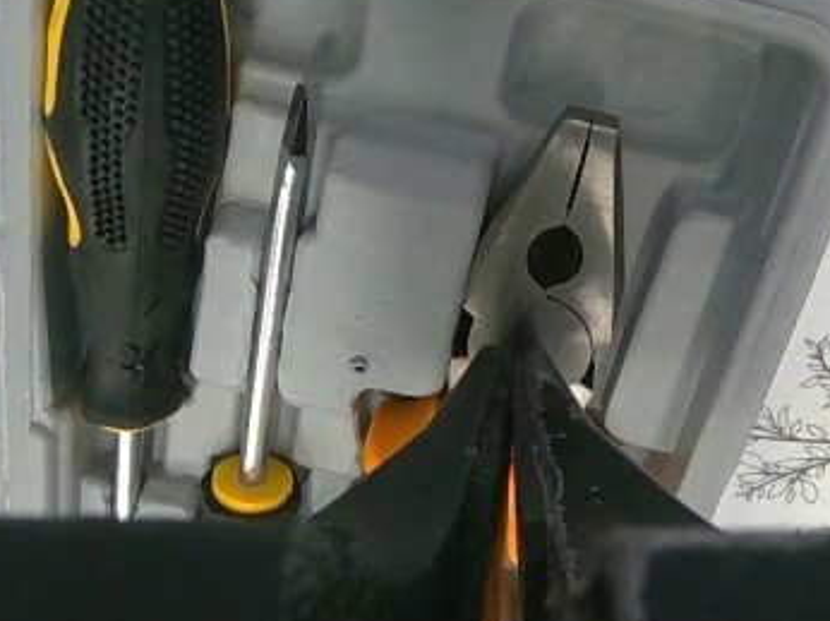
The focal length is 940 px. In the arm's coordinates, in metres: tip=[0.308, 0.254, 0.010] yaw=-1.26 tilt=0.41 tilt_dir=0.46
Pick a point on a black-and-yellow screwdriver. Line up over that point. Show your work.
Black-and-yellow screwdriver: pixel (137, 49)
Where the gripper would land: (522, 294)
Gap right in the image ≈ -0.050 m
Gap up in the image ≈ 0.051 m
Image right, in the arm's axes = (cos(yaw), sin(yaw)) = (cos(-1.26), sin(-1.26)) = (0.306, -0.952)
Image up, in the arm's axes = (-sin(yaw), cos(yaw)) = (0.952, 0.306)
Move = gap right × image right + gap up × image up = -0.050 × (0.306, -0.952) + 0.051 × (0.952, 0.306) = (0.033, 0.063) m
Target = tip + move = (0.308, 0.254) + (0.033, 0.063) = (0.341, 0.317) m
Length of the move = √(0.033² + 0.063²) = 0.071 m
Lined up before moving (within 0.02 m)? 0.071 ≥ 0.02, so no
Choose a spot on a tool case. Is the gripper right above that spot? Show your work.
Tool case: pixel (442, 25)
Where the gripper would land: (522, 294)
Gap right in the image ≈ -0.012 m
Gap up in the image ≈ 0.049 m
Image right, in the arm's axes = (cos(yaw), sin(yaw)) = (cos(-1.26), sin(-1.26)) = (0.306, -0.952)
Image up, in the arm's axes = (-sin(yaw), cos(yaw)) = (0.952, 0.306)
Move = gap right × image right + gap up × image up = -0.012 × (0.306, -0.952) + 0.049 × (0.952, 0.306) = (0.043, 0.026) m
Target = tip + move = (0.308, 0.254) + (0.043, 0.026) = (0.351, 0.280) m
Length of the move = √(0.043² + 0.026²) = 0.050 m
Lined up (within 0.02 m)? 0.050 ≥ 0.02, so no
